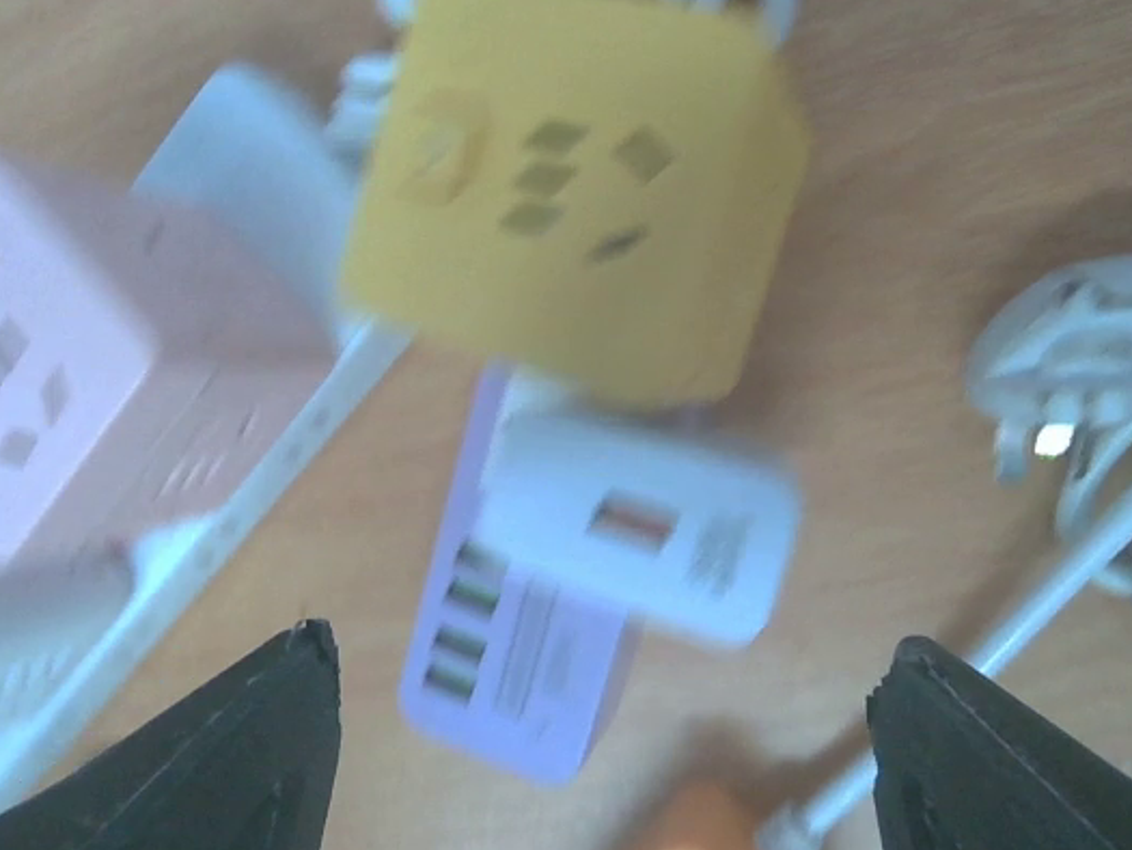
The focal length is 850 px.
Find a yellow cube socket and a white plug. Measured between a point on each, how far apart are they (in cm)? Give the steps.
Yellow cube socket: at (587, 169), depth ≈ 12.8 cm
White plug: at (663, 525), depth ≈ 13.5 cm
Offset in the image plane ≈ 5.6 cm
Depth offset = 13.5 - 12.8 = 0.7 cm
Straight-line distance = √(offset in the image plane² + depth offset²) = √(5.6² + 0.7²) = 5.6 cm
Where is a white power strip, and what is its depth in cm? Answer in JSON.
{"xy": [246, 154], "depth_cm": 21.2}
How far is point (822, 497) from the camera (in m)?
0.208
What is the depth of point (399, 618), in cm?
23.8
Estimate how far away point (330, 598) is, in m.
0.244
